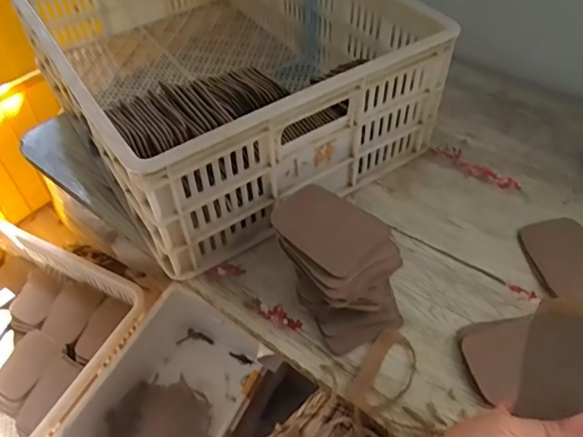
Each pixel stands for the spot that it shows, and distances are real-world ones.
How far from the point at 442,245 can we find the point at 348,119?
0.194m

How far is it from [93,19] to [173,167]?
27.93 inches

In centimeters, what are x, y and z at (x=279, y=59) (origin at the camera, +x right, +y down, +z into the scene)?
(-2.3, -29.5, 92.8)

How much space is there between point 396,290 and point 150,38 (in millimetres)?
736

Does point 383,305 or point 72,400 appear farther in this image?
point 72,400

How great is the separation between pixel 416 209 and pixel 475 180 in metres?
0.103

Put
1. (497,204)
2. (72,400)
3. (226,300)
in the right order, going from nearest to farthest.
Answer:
(226,300) → (497,204) → (72,400)

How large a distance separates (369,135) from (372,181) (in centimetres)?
7.7

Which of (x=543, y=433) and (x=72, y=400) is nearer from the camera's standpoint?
(x=543, y=433)

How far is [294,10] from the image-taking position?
34.83 inches

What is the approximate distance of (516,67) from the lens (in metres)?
0.863

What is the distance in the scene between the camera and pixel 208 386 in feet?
3.572

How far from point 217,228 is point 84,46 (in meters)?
0.660

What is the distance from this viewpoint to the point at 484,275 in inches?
23.25

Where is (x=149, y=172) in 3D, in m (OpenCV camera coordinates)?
(-0.131, -0.042, 0.460)

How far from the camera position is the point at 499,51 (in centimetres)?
86.5

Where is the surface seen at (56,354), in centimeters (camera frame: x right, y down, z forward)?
(-48.2, 27.9, 102.3)

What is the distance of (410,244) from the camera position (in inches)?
24.66

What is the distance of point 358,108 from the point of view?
59.0 centimetres

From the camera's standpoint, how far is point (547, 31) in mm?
811

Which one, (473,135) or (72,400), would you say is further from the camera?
(72,400)

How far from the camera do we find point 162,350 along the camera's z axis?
1.102m

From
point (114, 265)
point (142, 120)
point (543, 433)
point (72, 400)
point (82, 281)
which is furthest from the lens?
point (114, 265)
